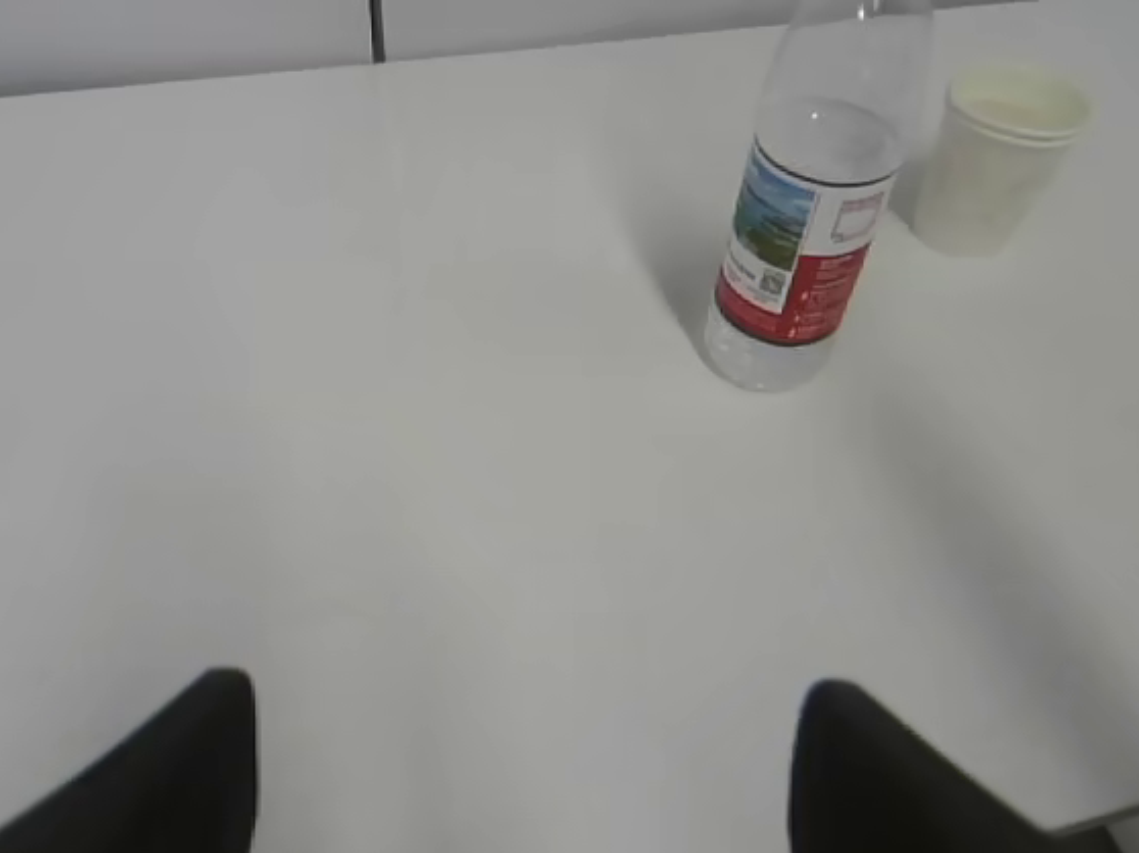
**How far is the bottle from where the picture was taken?
[1] 40.7 cm [2] 83.6 cm [3] 9.7 cm [4] 19.8 cm**
[1]

**Can you estimate how wide the cup actually is?
[1] 6.1 cm [2] 10.1 cm**
[1]

**the depth at the cup?
[1] 50.6 cm [2] 21.4 cm [3] 32.9 cm [4] 13.9 cm**
[1]

